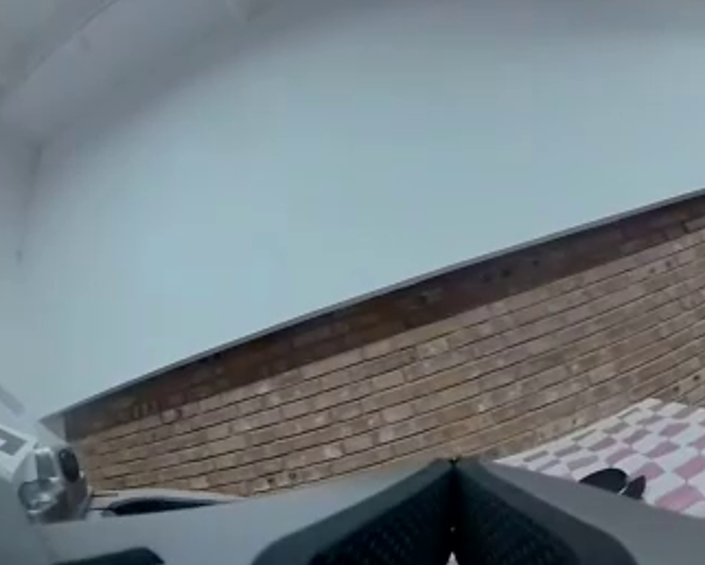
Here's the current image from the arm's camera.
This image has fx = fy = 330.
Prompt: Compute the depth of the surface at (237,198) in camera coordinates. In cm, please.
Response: 128.2

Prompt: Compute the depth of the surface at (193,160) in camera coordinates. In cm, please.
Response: 139.3

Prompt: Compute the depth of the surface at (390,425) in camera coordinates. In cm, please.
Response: 108.2

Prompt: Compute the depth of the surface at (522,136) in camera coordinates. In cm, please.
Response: 102.5

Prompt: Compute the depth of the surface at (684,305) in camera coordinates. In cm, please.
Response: 82.3

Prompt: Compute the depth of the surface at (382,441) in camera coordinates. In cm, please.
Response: 107.9

